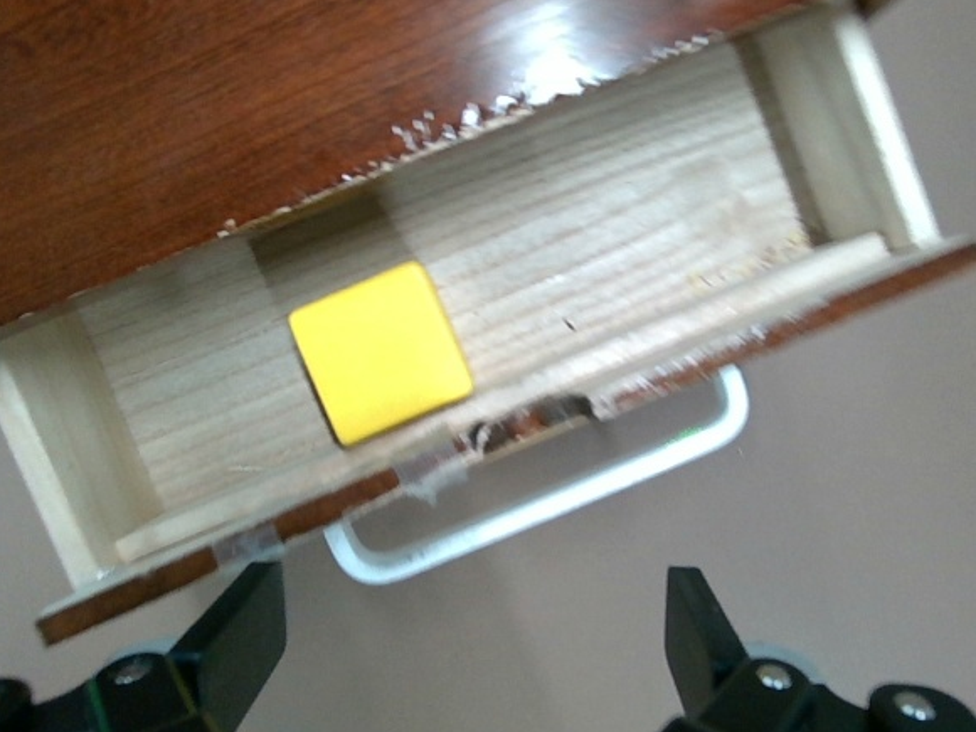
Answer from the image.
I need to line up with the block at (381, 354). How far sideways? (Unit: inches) Left by 1.5 inches.
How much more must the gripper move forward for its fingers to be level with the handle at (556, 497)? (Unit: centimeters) 14.0 centimeters.
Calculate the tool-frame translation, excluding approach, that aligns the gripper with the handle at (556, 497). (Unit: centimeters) Right by 2.7 centimeters; down by 2.8 centimeters.
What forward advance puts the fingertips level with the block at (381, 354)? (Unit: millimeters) 66 millimeters.
